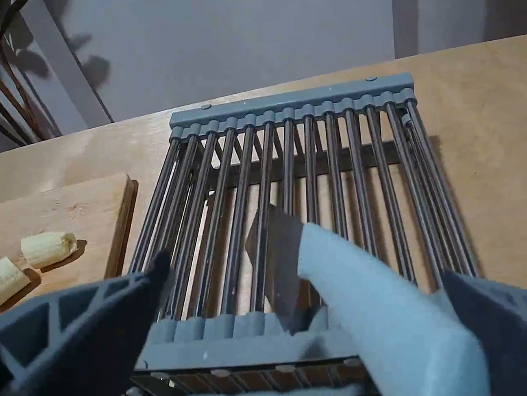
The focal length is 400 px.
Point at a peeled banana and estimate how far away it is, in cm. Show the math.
Location: (47, 247)
Endpoints: (23, 254), (76, 241)
Span in the image = √((76 − 23)² + (254 − 241)²) = 55 px
Real span ≈ 4.7 cm
Depth = focal length × real span ÷ span in the image = 400 × 4.7 ÷ 55 = 34.2 cm
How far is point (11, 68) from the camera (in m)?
1.372
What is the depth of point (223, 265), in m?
0.328
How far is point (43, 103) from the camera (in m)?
1.495
